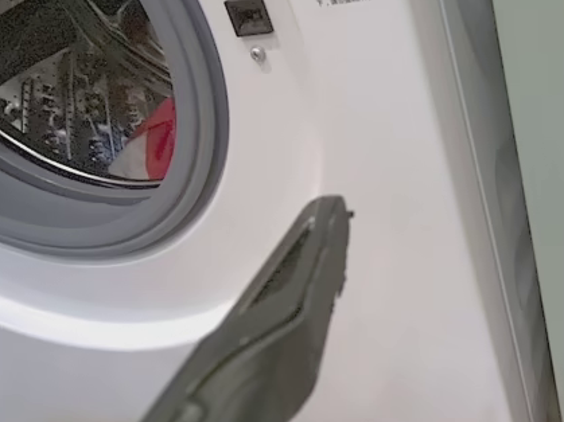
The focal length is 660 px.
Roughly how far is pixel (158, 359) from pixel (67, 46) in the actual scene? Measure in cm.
~39.0 cm

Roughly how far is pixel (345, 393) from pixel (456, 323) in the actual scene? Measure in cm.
~12.9 cm

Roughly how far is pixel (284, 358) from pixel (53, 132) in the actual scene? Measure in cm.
~70.1 cm

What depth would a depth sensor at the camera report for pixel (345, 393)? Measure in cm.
~53.6 cm

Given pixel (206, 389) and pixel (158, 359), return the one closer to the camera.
Pixel (206, 389)

